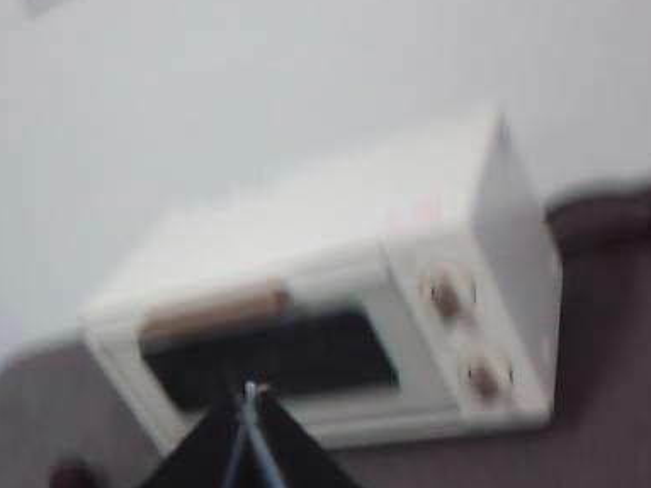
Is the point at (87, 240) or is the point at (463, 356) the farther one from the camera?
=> The point at (87, 240) is deeper.
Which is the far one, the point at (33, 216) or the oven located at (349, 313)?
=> The more distant is the point at (33, 216).
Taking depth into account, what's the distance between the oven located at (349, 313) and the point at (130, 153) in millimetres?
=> That's roughly 533 mm.
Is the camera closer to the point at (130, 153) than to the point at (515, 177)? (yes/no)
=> no
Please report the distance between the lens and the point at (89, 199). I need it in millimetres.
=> It's 1048 mm away.
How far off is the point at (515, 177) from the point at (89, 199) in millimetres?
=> About 620 mm apart.
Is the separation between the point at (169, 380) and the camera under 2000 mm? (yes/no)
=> yes
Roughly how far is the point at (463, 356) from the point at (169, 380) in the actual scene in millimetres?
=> It's about 268 mm.
